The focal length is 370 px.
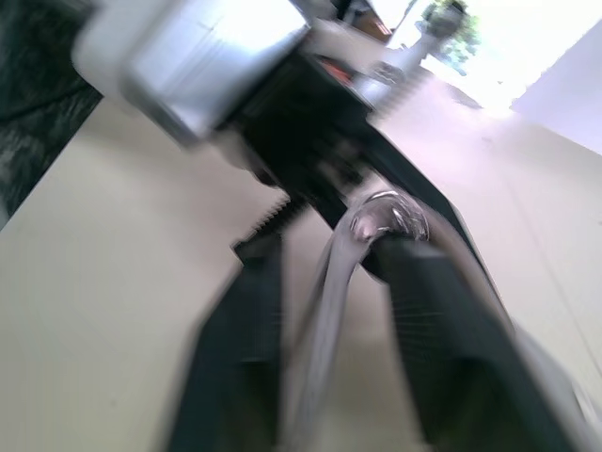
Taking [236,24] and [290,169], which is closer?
[236,24]

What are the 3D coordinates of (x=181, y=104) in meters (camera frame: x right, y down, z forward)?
(-0.026, -0.028, 0.084)

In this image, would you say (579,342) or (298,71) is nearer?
(298,71)

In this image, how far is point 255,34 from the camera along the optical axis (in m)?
0.085

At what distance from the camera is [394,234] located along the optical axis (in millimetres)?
93

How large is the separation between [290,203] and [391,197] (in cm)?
4.1

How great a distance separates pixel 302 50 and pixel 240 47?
1.5 centimetres

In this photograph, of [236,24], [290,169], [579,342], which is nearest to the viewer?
[236,24]

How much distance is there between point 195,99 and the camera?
8.6 cm

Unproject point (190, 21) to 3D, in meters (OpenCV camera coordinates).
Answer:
(-0.022, -0.043, 0.078)

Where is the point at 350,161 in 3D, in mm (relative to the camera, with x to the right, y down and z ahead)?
(16, -19, 113)

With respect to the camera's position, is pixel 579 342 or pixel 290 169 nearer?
pixel 290 169

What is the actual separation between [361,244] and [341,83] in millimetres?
44

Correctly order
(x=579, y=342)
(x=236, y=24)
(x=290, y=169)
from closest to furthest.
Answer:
(x=236, y=24) → (x=290, y=169) → (x=579, y=342)

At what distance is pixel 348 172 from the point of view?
0.375 feet

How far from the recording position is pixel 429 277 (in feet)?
0.230

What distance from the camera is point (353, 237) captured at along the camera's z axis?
0.095 metres

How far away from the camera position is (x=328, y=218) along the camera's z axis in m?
0.122

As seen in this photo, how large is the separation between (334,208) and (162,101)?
6.1 centimetres

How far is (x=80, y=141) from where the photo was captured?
0.613 feet

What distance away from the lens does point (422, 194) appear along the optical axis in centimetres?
11.1

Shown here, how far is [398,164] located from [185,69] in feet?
0.217
